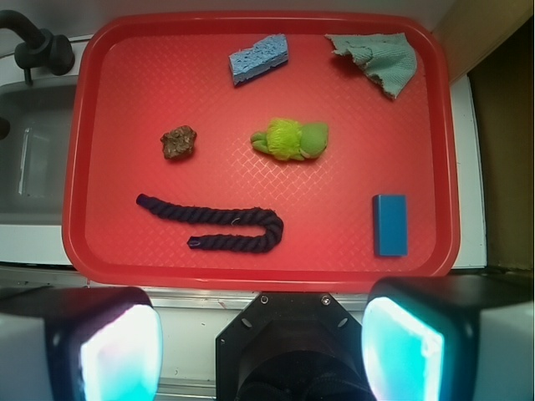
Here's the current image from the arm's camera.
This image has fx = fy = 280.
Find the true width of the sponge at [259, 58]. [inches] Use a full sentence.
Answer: A gripper closing on the sponge at [259, 58] needs an opening of about 1.2 inches.
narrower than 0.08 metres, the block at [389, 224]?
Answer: Yep.
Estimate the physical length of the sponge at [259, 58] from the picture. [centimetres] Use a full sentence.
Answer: From one end to the other, the sponge at [259, 58] is roughly 6.8 centimetres.
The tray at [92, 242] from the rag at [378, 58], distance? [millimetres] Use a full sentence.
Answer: A straight line from the tray at [92, 242] to the rag at [378, 58] would be 366 millimetres long.
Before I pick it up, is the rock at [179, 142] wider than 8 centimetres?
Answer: Nope.
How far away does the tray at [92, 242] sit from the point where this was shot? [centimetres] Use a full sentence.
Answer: Looking through the camera, the tray at [92, 242] is about 29.8 centimetres away.
